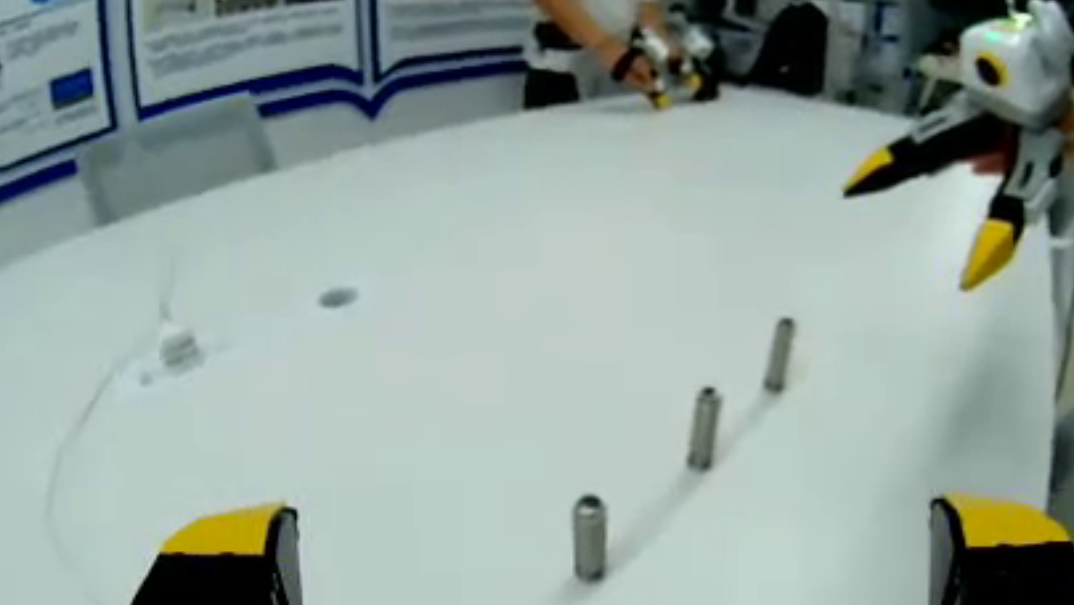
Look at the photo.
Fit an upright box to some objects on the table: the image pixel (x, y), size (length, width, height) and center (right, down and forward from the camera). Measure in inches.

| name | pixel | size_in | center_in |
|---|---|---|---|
| metal cylinder | [590, 516] | [0.5, 0.4, 2.2] | [0.9, 4.6, 10.0] |
| metal cylinder | [704, 431] | [0.6, 0.2, 2.1] | [3.8, 3.2, 12.3] |

